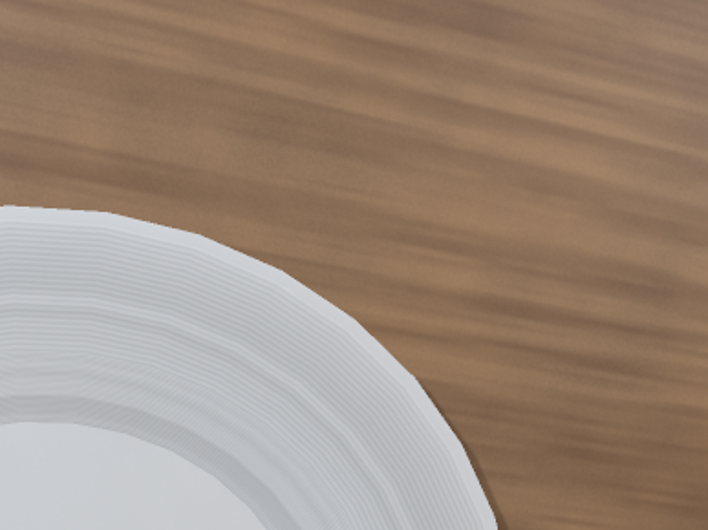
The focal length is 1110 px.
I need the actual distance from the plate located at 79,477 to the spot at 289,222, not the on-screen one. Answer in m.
0.085 metres.
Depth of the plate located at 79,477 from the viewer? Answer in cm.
28.0 centimetres.
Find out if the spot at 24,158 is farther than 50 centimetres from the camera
No.
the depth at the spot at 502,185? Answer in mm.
302 millimetres.
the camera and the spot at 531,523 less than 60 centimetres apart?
Yes.
